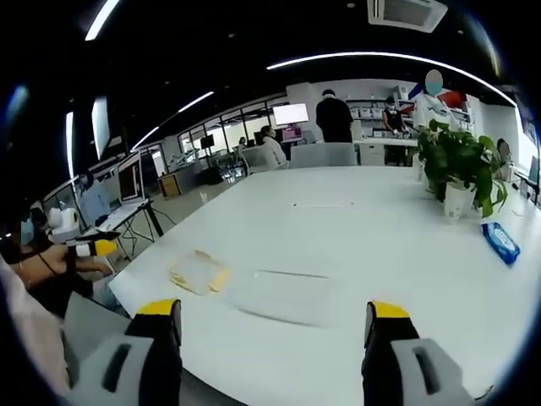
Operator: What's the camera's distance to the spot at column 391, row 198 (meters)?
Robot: The depth is 0.545 metres.
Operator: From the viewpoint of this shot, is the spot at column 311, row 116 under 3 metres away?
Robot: no
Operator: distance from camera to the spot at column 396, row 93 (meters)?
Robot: Estimated at 2.946 metres.
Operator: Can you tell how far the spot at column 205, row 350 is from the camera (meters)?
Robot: The spot at column 205, row 350 sits about 0.218 metres away.
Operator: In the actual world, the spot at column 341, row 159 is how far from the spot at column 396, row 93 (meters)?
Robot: Around 4.455 metres, point to point.
